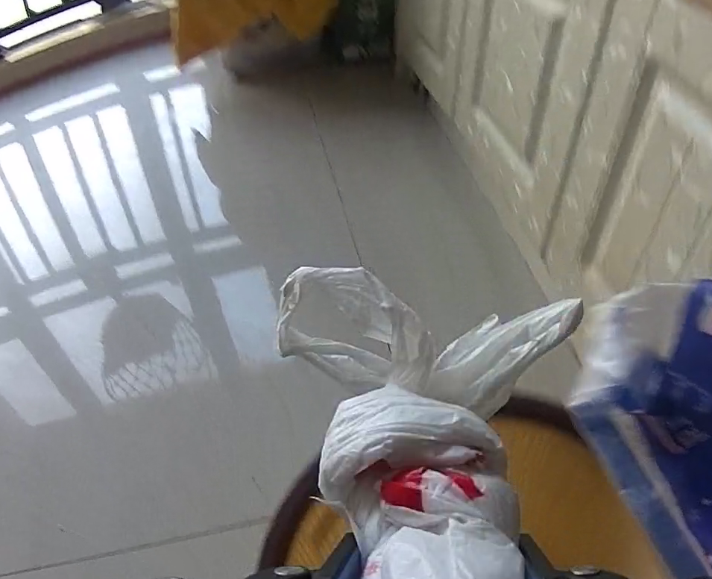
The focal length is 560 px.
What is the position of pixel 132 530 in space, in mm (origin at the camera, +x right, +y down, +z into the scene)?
(-250, 243, 526)

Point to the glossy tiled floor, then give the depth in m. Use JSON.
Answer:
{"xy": [68, 359], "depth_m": 0.697}

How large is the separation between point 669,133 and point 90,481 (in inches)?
26.72

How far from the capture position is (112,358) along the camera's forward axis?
0.691m

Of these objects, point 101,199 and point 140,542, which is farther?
point 101,199

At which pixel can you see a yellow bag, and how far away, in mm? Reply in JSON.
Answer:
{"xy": [254, 16], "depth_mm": 1053}

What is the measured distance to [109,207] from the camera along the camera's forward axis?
36.73 inches

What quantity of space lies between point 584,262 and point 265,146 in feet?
2.160

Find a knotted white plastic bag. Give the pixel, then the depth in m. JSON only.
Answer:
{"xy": [433, 545], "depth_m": 0.107}

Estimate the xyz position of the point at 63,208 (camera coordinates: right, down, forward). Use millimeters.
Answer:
(-555, -180, 954)

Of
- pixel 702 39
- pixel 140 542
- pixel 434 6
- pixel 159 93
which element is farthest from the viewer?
pixel 159 93

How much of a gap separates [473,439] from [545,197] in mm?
555

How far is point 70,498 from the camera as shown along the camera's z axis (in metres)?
0.555

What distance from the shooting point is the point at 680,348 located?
168mm

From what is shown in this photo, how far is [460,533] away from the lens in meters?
0.109

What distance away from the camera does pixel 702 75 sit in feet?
1.095

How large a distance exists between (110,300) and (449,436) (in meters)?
0.744

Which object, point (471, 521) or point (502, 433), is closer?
point (471, 521)

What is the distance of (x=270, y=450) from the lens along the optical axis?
1.922 feet

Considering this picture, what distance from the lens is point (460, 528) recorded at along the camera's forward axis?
0.110 meters
